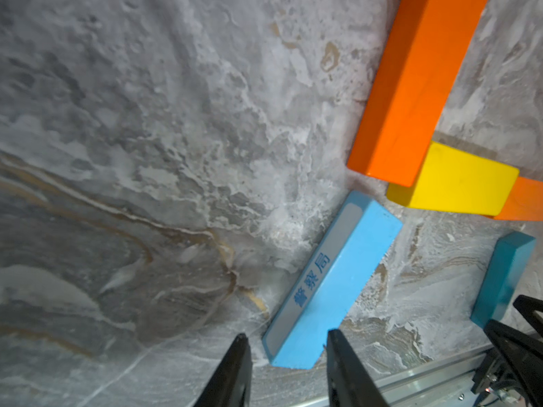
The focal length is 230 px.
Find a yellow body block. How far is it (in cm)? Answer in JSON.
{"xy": [463, 183], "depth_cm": 12.0}
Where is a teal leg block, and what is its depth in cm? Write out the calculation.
Location: (513, 248)
Edges: (479, 326), (520, 232)
Apparent size = √((520 − 479)² + (326 − 232)²) = 103 px
Real size ≈ 9.1 cm
Distance = focal length × real size ÷ apparent size = 230 × 9.1 ÷ 103 = 20.3 cm
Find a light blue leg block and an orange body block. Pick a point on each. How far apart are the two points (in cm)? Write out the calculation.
Light blue leg block: at (364, 229), depth ≈ 10.2 cm
Orange body block: at (433, 27), depth ≈ 8.1 cm
Gap in the image plane ≈ 7.0 cm
Depth gap = 10.2 − 8.1 = 2.1 cm
Total distance = √(gap in the image plane² + depth gap²) = √(7.0² + 2.1²) = 7.3 cm
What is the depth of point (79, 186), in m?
0.066
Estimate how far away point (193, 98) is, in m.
0.071
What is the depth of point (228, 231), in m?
0.091
